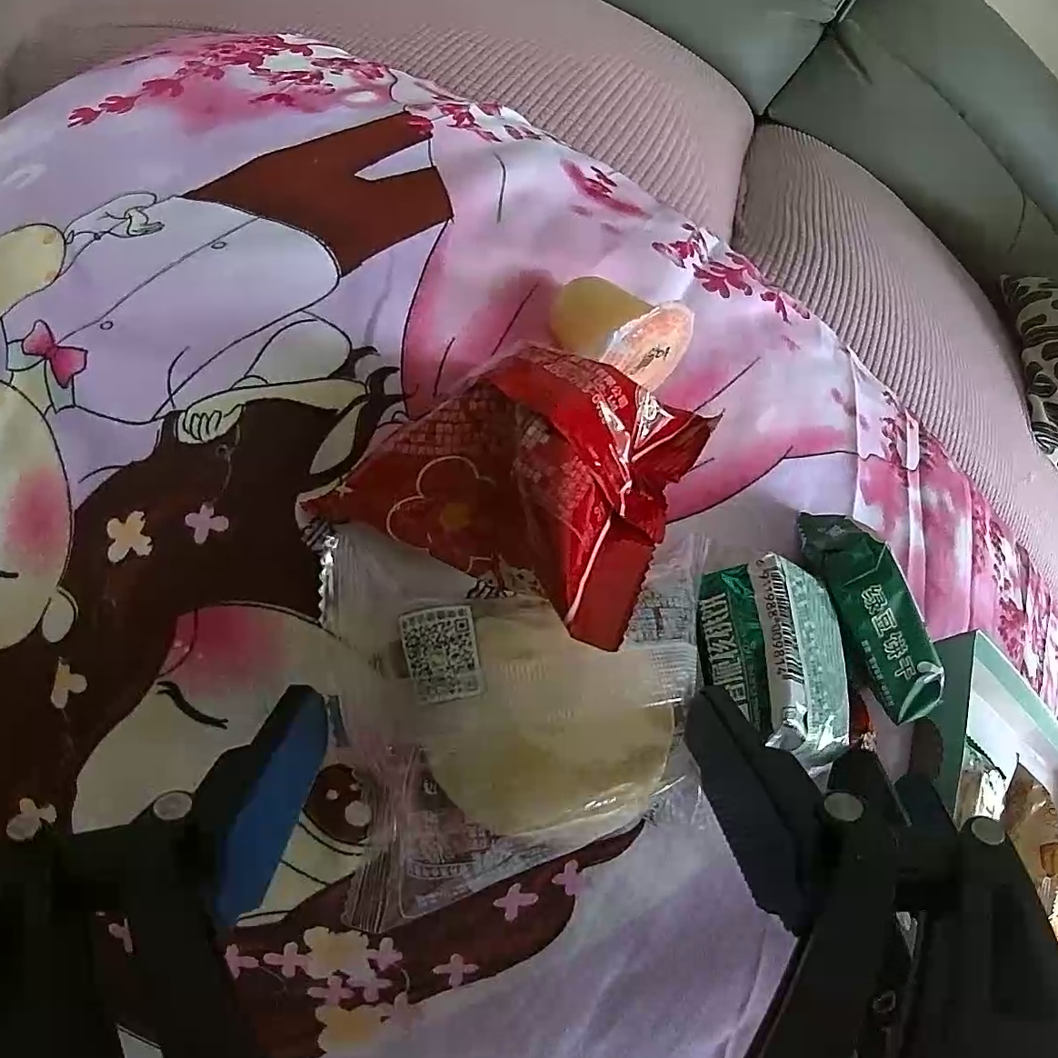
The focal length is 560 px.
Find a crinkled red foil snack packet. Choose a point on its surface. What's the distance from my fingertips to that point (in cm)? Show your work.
Where the fingertips would meet: at (501, 693), depth ~ 13.1 cm
Crinkled red foil snack packet: at (537, 478), depth ~ 10.2 cm
Forward = object depth - fingertip depth = 10.2 - 13.1 = -2.9 cm
Right of the fingertips ~ 0.7 cm
Down from the fingertips ~ -4.7 cm
Distance = sqrt(forward**2 + right**2 + down**2) = sqrt((-2.9)**2 + 0.7**2 + (-4.7)**2) = 5.6 cm
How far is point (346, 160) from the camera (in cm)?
17.6
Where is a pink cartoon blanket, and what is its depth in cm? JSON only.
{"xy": [67, 396], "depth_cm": 11.5}
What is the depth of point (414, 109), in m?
0.207
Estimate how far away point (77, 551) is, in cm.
11.1
